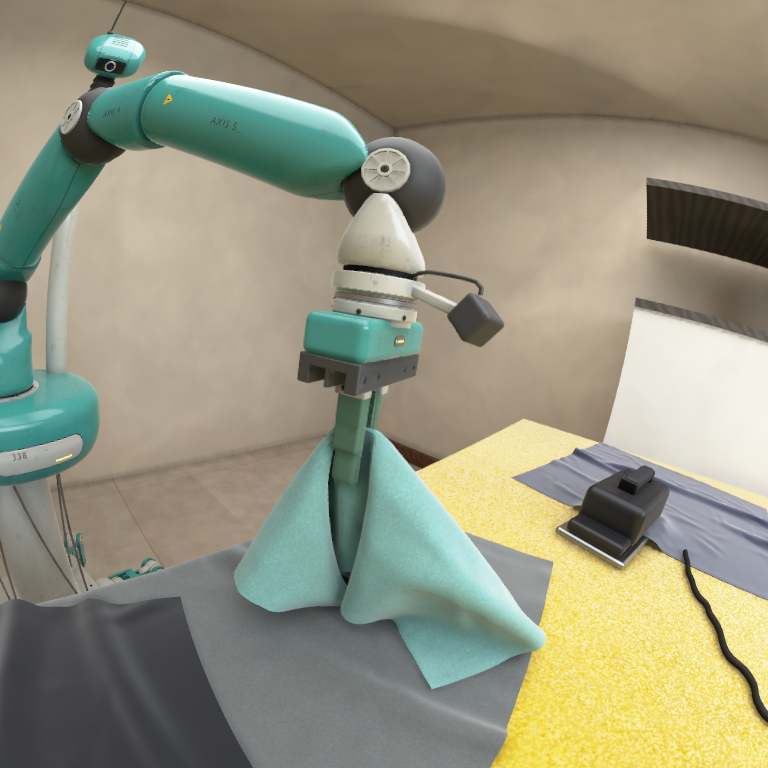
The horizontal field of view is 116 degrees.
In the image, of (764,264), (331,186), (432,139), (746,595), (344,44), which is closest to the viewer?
(331,186)

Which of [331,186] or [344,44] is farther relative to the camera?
[344,44]

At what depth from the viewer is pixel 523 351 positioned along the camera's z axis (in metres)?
2.139

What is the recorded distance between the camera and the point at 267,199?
6.445 feet

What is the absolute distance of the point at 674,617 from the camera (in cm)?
33.9

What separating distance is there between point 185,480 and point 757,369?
2.578 m

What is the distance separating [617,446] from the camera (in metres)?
1.165

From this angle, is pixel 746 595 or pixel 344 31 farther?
pixel 344 31

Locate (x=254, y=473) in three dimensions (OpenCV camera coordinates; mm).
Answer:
(-751, 519, 2078)

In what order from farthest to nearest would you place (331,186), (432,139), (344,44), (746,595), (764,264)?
(432,139) → (344,44) → (764,264) → (746,595) → (331,186)

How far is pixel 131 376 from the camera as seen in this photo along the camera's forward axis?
1625mm

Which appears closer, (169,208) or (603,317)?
(169,208)

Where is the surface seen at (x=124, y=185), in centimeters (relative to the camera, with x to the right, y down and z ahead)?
(-121.3, -92.8, 131.7)

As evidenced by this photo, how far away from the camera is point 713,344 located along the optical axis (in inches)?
36.47

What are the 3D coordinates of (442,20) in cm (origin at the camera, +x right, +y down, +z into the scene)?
(27.2, -168.8, 117.7)

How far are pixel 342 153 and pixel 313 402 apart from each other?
8.362 feet

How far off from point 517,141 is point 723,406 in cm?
197.6

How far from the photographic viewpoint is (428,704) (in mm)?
237

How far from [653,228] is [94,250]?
2607mm

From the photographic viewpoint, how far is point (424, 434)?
8.568 feet

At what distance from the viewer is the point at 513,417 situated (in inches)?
86.83

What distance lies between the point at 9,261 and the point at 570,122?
2637 mm

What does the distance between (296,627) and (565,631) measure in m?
0.301
